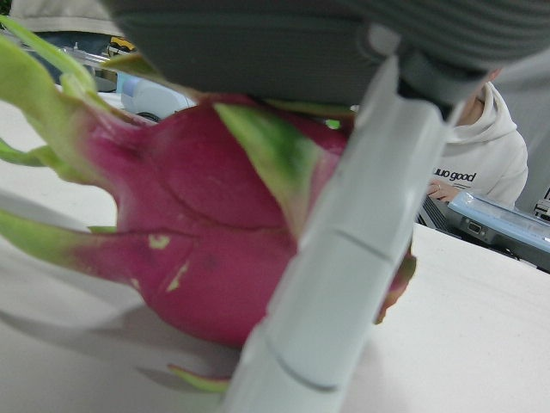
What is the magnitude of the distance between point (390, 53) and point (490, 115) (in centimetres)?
116.4

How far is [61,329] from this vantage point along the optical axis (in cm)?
14.7

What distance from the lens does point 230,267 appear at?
0.400ft

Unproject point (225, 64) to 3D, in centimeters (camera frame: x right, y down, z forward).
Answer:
(-1.1, -3.1, 8.7)

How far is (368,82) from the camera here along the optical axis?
0.288ft

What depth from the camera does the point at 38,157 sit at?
156 mm

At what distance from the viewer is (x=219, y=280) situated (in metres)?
0.12

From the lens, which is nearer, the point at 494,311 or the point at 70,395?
the point at 70,395

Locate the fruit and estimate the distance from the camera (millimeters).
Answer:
(205,250), 122 millimeters

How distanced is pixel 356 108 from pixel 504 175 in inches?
46.09

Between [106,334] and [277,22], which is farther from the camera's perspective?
[106,334]

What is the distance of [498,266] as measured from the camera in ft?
1.25

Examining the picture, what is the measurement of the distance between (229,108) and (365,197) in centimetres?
5.1

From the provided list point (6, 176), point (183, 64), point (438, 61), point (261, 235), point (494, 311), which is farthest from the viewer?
point (494, 311)

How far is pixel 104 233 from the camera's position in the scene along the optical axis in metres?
0.13

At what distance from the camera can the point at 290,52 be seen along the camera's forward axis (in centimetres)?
8.0

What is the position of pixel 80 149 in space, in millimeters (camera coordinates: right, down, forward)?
(-65, -18, 132)

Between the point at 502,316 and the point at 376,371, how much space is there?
149mm
